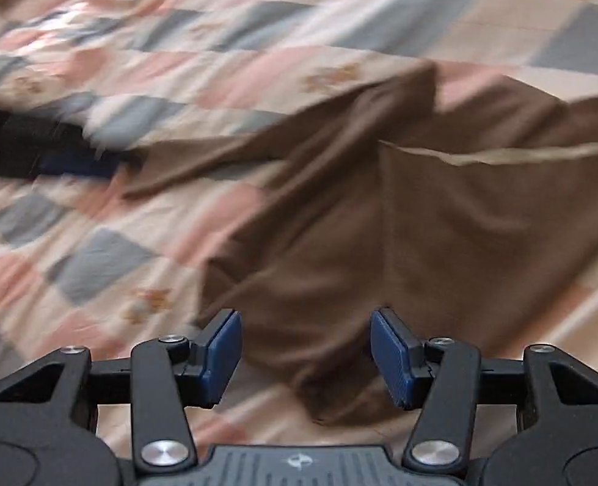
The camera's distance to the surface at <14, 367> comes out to 22.7 inches.
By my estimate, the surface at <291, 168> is 19.8 inches from the camera.
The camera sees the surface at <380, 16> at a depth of 23.2 inches.
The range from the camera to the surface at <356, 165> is 17.9 inches.
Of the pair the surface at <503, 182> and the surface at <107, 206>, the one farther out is the surface at <107, 206>.
